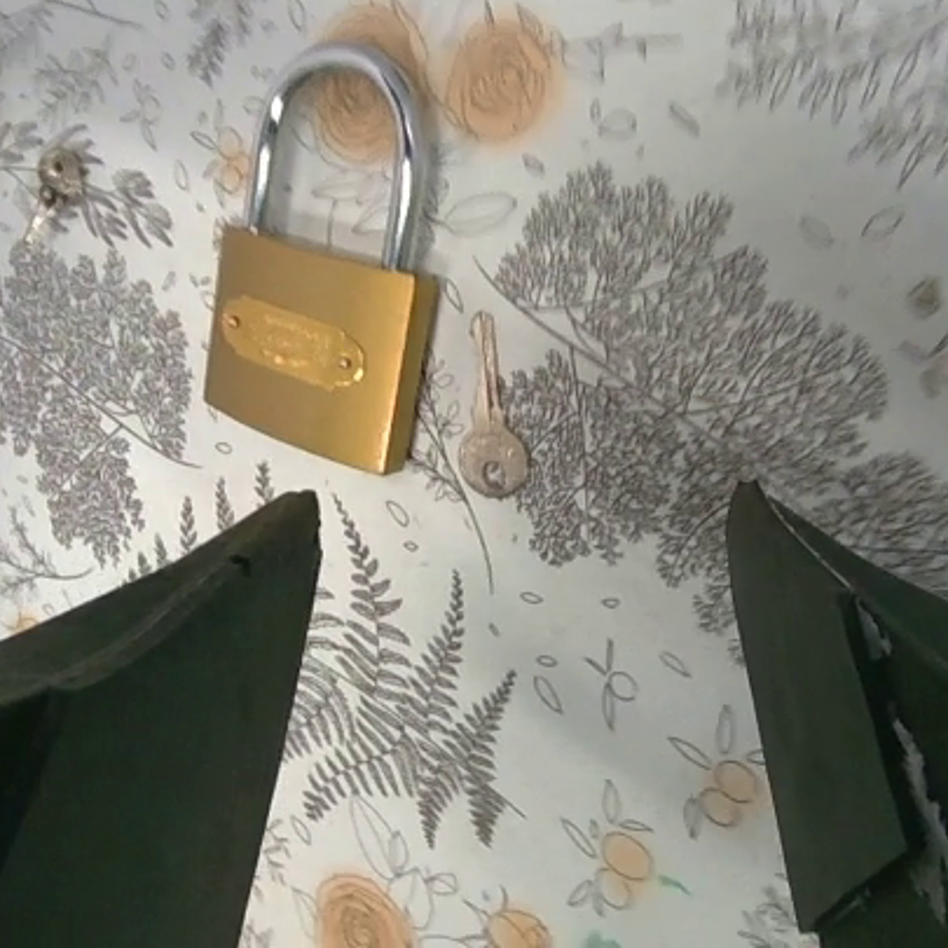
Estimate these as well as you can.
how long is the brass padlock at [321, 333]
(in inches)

3.9 in.

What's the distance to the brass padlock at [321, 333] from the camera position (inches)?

8.9 in.

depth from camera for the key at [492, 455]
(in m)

0.222 m.

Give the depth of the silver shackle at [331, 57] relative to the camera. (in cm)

22.8 cm.

